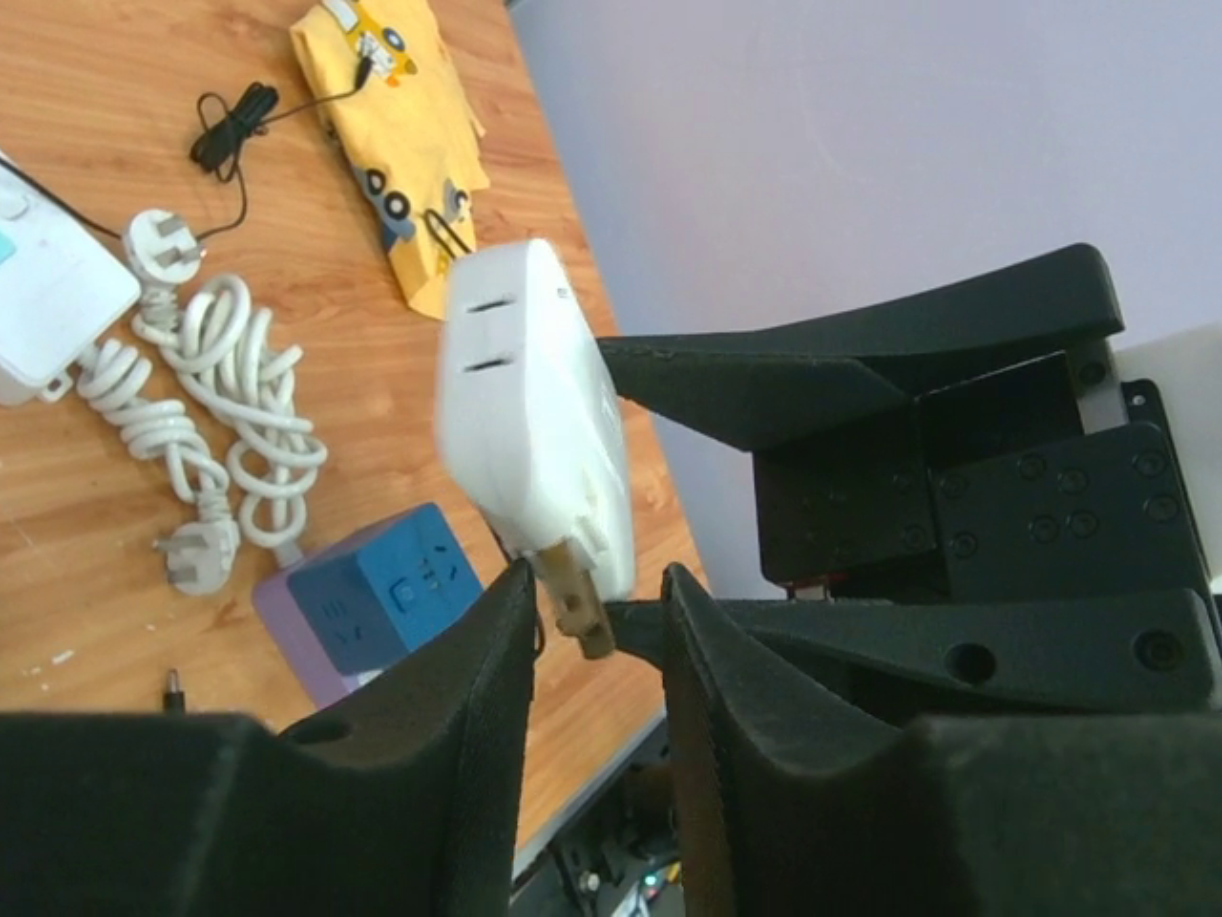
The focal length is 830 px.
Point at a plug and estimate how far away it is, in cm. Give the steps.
Location: (161, 243)
Edge pixels: (130, 267), (190, 230)
Size in the image = √((190 − 130)² + (267 − 230)²) = 70 px
Physical size ≈ 3.4 cm
Distance from the camera = focal length × physical size / size in the image = 830 × 3.4 / 70 = 40.3 cm
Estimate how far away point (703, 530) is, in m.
0.891
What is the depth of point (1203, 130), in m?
0.630
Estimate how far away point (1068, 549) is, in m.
0.180
